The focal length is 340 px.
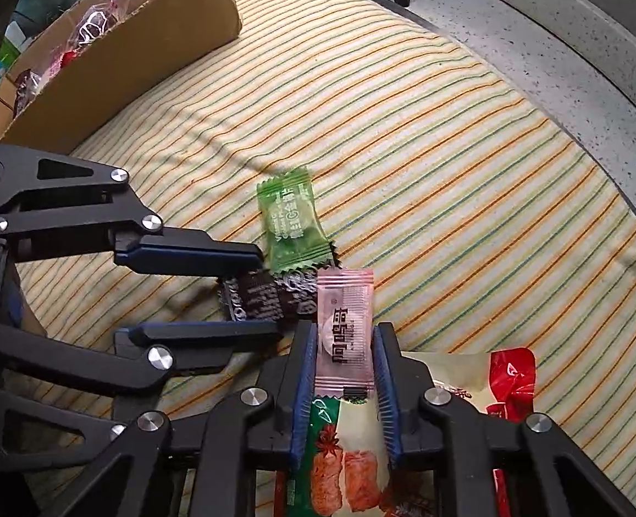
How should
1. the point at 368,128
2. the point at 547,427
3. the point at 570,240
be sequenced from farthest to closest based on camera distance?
1. the point at 368,128
2. the point at 570,240
3. the point at 547,427

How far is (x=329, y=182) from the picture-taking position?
14.7 centimetres

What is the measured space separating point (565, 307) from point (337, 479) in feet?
0.37

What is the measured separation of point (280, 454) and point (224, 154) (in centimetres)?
14.0

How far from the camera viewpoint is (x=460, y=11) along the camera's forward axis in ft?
0.69

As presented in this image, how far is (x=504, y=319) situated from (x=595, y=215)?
0.07 m

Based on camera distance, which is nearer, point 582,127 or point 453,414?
point 453,414

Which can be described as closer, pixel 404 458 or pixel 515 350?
pixel 404 458

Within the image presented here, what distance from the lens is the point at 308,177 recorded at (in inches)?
5.79

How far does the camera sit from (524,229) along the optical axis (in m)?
0.12

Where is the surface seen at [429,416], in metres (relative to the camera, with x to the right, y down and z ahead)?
(0.026, 0.038, 0.072)

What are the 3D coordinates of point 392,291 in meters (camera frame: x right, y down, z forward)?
(0.028, 0.013, 0.127)

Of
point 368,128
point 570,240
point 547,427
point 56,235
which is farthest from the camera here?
point 368,128

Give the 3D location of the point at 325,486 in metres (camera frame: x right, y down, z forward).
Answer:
(0.001, 0.085, 0.105)

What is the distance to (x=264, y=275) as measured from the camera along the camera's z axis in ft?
0.43

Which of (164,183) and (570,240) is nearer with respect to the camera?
(570,240)

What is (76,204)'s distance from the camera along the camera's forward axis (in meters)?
0.11

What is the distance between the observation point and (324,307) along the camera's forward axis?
125 millimetres

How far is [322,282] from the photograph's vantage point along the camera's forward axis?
0.419 feet

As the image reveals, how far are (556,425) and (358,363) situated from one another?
0.07 metres

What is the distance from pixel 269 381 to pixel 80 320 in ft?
0.46

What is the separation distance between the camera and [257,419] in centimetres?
7.4

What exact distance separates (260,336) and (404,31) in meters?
0.20
